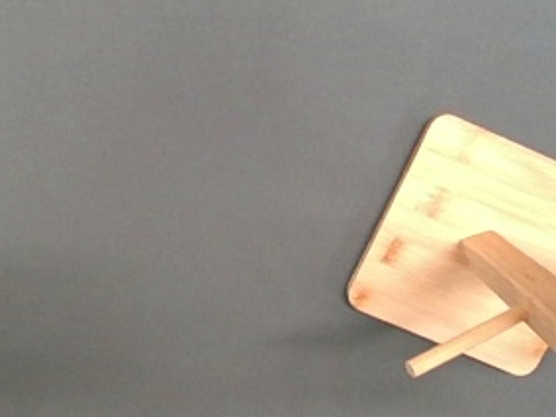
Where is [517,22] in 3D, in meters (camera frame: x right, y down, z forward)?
(0.167, -0.131, 0.560)

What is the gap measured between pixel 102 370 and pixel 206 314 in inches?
3.86

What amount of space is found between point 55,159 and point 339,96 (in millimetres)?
216

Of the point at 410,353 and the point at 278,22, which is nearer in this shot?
the point at 278,22

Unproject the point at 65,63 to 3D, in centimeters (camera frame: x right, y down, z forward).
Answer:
(-15.6, -10.6, 54.9)

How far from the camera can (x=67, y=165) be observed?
1.849ft

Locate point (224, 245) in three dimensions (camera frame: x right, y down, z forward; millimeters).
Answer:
(-42, 29, 582)

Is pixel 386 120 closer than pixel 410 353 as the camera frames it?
Yes

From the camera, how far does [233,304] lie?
0.592 metres

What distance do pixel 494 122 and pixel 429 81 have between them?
0.186 feet

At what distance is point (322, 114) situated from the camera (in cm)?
56.6

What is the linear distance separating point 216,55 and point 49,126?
0.135 m

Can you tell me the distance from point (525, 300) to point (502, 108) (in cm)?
17.3

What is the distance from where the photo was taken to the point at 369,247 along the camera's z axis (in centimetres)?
58.2

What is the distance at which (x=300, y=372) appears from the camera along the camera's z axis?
60.6 cm

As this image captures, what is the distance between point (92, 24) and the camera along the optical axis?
0.544 m

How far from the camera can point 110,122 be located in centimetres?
55.9

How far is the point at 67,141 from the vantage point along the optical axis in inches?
22.05

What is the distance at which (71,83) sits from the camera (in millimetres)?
552

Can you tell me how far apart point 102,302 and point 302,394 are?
0.579 ft

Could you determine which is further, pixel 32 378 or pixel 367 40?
pixel 32 378
